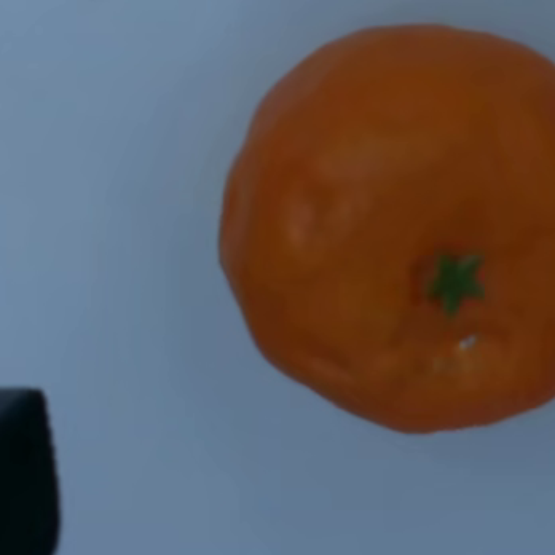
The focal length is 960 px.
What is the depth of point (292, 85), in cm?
17.9
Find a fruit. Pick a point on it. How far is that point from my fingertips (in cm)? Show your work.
Where the fingertips would meet: at (420, 433), depth ≈ 12.0 cm
Fruit: at (426, 225), depth ≈ 16.0 cm
Ahead = object depth - fingertip depth = 16.0 - 12.0 = 4.0 cm
Right of the fingertips ≈ 0.3 cm
Down from the fingertips ≈ -2.4 cm
Distance = √(ahead² + right² + down²) = √(4.0² + 0.3² + (-2.4)²) = 4.7 cm
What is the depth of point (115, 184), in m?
0.205
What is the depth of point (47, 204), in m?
0.204
